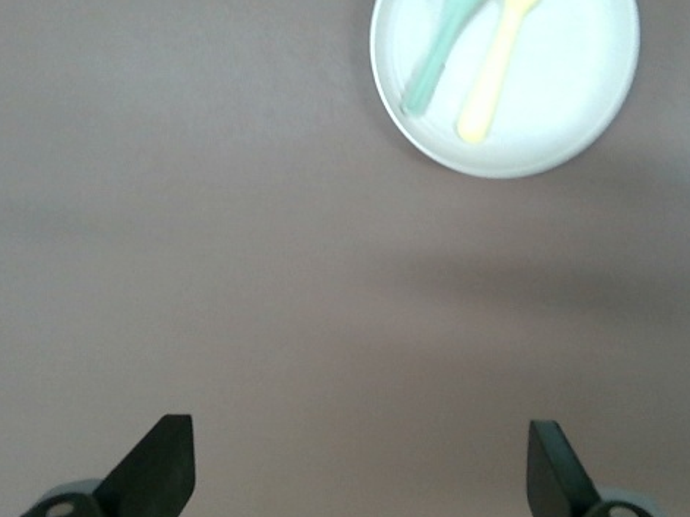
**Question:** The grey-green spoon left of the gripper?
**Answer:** nope

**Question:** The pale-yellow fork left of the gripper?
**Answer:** nope

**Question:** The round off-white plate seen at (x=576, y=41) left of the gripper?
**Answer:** nope

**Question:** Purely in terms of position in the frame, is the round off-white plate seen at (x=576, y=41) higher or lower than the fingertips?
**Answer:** higher

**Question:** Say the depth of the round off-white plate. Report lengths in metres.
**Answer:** about 0.441 m

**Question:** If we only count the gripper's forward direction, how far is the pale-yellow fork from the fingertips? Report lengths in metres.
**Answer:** about 0.294 m

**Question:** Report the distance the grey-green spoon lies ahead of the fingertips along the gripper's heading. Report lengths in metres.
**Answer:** about 0.284 m

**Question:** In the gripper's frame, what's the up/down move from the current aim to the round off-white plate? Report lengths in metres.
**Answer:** 0.190 m up

